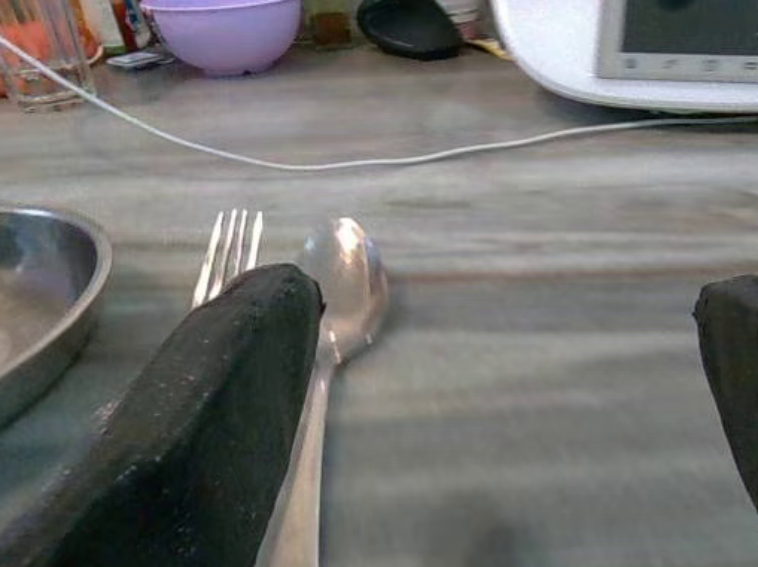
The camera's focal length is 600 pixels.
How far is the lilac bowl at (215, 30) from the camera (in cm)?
50.5
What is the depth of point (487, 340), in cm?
22.3
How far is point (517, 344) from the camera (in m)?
0.220
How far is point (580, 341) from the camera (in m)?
0.221
